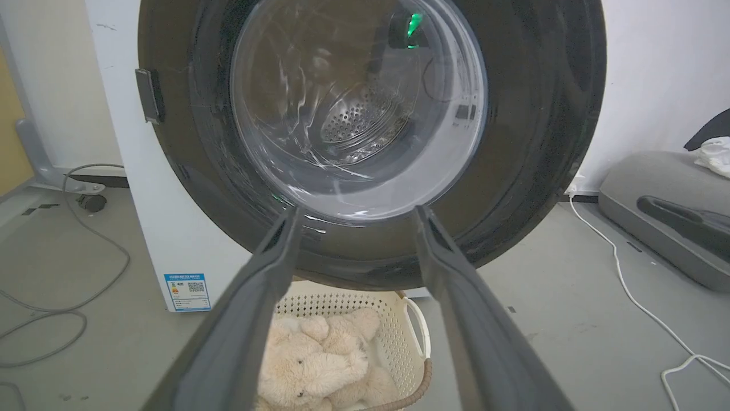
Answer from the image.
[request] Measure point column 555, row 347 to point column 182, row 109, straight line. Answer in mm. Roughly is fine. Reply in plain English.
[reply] I get 924 mm.
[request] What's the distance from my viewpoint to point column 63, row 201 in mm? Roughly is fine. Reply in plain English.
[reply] 849 mm or so.
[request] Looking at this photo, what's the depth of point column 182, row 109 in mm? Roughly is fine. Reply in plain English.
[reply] About 342 mm.
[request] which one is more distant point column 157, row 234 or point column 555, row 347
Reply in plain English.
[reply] Point column 555, row 347 is further away.
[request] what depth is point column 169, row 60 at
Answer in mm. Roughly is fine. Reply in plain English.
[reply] Roughly 310 mm.
